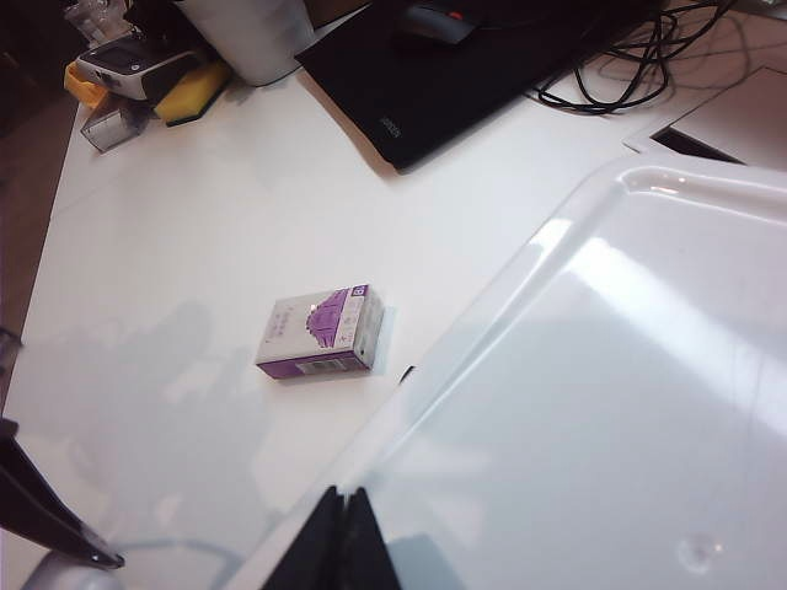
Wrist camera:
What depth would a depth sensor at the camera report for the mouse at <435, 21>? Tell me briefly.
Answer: From the viewpoint of this photo, the mouse at <435, 21> is 549 mm away.
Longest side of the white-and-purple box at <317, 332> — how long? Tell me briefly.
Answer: A ruler laid along the white-and-purple box at <317, 332> would read about 78 mm.
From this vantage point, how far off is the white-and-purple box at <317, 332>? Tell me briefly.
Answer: Measured from the camera, the white-and-purple box at <317, 332> is 355 mm away.
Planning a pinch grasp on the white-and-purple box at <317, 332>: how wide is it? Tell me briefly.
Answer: The white-and-purple box at <317, 332> is approximately 54 mm in width.
